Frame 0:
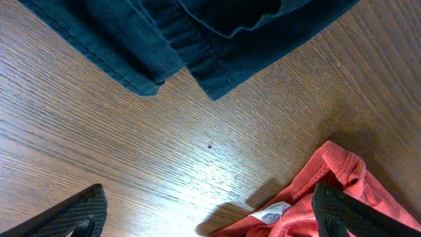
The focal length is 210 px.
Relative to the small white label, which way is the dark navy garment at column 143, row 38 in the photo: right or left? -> left
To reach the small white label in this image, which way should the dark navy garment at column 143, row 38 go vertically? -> down
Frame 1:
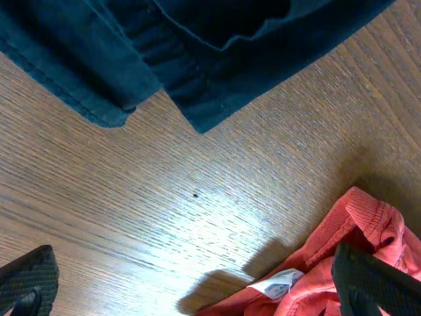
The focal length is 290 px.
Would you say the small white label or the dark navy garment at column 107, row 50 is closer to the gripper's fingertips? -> the dark navy garment
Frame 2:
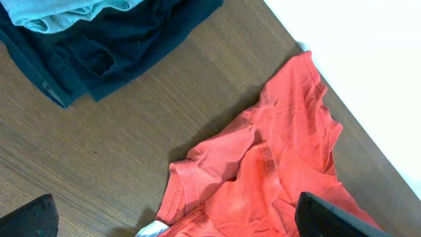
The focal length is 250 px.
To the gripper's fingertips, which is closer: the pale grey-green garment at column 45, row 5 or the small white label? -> the pale grey-green garment
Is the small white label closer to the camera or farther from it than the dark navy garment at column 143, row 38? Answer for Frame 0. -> farther
